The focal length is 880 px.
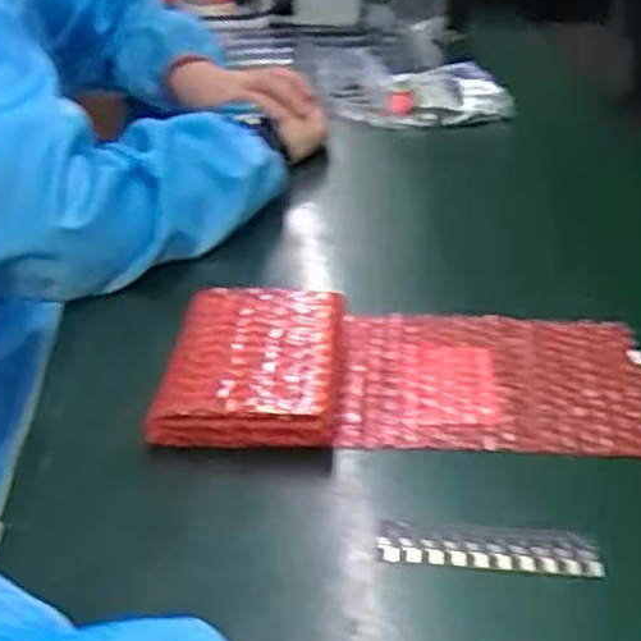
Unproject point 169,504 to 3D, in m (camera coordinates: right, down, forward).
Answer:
(-0.072, 0.088, 0.423)

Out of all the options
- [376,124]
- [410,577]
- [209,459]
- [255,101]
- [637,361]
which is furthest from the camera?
[376,124]

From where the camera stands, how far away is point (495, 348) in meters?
0.509

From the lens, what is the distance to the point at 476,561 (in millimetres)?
387

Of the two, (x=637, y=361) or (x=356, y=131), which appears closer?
(x=637, y=361)

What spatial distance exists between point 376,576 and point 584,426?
0.142 m

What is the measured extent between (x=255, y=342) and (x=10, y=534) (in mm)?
155

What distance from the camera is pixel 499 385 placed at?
0.479 meters

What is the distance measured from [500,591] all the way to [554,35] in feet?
3.746

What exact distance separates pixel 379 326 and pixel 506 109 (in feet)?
1.239

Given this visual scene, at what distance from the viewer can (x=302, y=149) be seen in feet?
2.439

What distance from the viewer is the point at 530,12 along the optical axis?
127.0 cm

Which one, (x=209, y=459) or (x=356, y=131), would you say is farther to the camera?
(x=356, y=131)

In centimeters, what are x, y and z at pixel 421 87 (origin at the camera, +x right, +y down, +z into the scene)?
(9.9, -22.7, 85.3)

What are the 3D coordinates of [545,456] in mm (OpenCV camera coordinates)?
(113, 68, 437)

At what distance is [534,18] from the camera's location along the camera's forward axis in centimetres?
128.4

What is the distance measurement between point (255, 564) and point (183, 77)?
0.541 meters

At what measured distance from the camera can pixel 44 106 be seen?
56.5cm

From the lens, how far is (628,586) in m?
0.377

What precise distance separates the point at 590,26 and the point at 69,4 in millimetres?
769

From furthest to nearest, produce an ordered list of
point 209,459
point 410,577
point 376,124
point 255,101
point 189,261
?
point 376,124 > point 255,101 > point 189,261 > point 209,459 > point 410,577

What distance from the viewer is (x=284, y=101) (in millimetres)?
713

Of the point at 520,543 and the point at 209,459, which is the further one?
the point at 209,459
